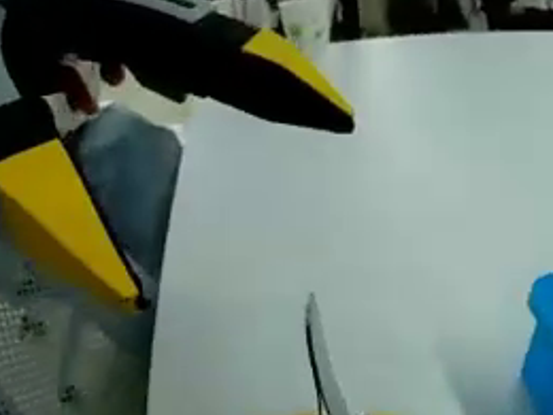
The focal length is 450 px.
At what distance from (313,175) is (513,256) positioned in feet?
0.517

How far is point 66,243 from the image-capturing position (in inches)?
3.55

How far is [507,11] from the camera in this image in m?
1.954

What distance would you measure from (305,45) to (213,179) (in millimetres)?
308

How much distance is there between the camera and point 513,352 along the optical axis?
179 mm

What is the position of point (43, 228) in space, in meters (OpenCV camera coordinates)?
(-0.053, 0.005, 0.092)

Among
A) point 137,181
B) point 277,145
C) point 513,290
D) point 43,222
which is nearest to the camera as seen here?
point 43,222

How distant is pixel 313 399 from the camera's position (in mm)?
180

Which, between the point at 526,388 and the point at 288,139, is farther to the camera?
the point at 288,139

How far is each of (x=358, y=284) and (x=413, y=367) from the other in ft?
0.200

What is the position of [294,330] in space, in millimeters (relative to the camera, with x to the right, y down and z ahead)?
(8, 61, 215)

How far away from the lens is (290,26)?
56.3cm

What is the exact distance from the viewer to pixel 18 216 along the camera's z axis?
0.095 metres

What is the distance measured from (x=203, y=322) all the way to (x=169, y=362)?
0.098 feet

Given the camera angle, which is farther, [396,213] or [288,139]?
[288,139]

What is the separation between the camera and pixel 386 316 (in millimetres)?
213

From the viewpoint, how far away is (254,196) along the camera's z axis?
0.320 meters
